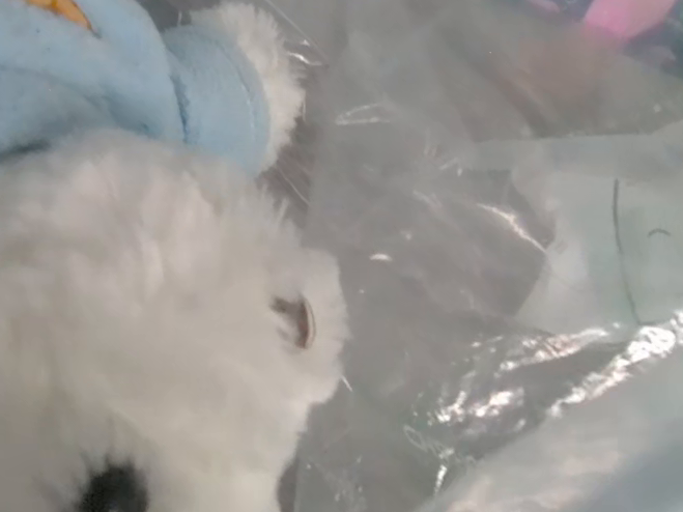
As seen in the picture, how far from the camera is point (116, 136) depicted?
119 mm

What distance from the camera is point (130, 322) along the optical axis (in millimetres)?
104

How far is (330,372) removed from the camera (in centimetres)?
13.5

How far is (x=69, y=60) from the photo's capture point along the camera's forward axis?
12.5 centimetres

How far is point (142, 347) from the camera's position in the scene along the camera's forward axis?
10.4 centimetres

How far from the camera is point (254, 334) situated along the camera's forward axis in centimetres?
12.2

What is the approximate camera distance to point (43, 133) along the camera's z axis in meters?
0.115

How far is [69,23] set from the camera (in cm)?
12.7
